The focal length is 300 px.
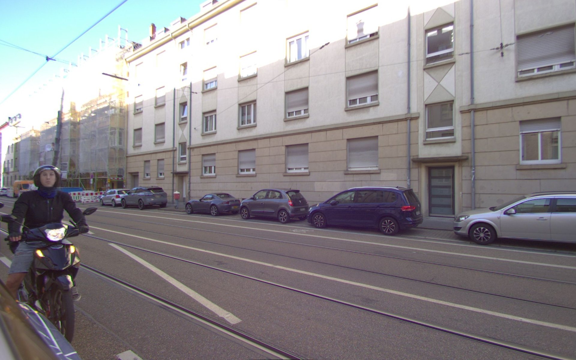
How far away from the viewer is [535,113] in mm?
10989

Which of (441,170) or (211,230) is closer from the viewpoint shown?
(211,230)

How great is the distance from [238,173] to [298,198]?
8077 millimetres

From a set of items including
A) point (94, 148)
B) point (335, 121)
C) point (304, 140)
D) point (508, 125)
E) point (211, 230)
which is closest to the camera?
point (211, 230)

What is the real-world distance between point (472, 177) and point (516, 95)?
3335mm

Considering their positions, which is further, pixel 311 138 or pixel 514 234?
pixel 311 138

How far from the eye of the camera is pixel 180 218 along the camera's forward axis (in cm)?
1549

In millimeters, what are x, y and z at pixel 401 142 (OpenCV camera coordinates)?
(5475, -1634, 13936)

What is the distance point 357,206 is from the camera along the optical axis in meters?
11.0

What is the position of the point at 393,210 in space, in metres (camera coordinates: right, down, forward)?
(3.74, 1.05, 10.21)

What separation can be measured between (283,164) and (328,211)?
7.08m

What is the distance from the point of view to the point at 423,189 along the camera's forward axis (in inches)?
525

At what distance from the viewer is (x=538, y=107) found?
10945 millimetres

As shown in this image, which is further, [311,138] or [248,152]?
[248,152]

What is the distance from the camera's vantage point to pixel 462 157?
39.7 ft

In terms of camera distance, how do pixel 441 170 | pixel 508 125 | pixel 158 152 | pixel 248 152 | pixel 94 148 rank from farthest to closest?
pixel 94 148
pixel 158 152
pixel 248 152
pixel 441 170
pixel 508 125

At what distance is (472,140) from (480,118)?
34.5 inches

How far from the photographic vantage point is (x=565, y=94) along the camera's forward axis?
411 inches

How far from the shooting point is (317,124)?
663 inches

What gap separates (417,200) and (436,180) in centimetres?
373

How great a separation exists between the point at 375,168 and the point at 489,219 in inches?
262

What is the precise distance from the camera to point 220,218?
16068mm

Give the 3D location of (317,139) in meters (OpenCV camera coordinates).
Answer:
(1.89, -2.13, 16.76)
